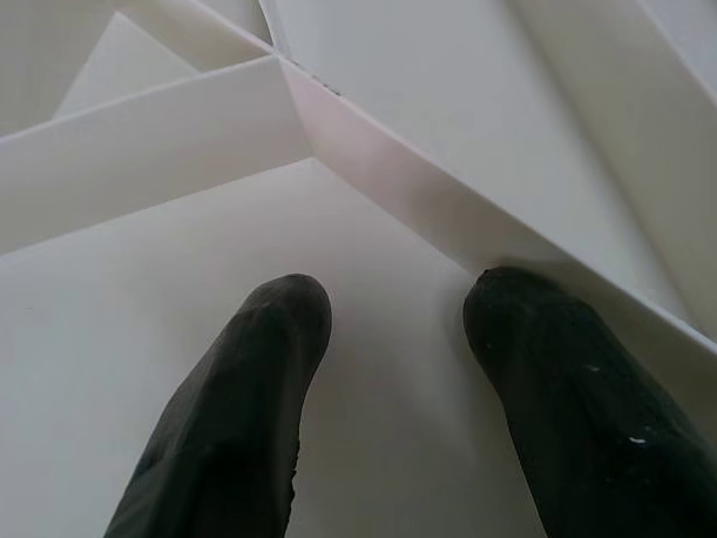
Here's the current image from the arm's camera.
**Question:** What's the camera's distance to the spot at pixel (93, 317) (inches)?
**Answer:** Close to 4.6 in.

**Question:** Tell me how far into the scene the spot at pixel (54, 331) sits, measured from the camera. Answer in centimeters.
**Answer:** Estimated at 11.4 cm.

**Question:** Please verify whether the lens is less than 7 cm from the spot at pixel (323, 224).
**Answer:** no

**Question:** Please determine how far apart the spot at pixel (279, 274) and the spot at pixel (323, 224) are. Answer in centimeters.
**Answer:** I get 1.7 cm.

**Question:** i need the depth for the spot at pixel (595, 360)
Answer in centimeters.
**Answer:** It's roughly 6.3 cm from the lens.

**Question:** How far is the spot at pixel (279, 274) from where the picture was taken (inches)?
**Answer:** 4.6 in.

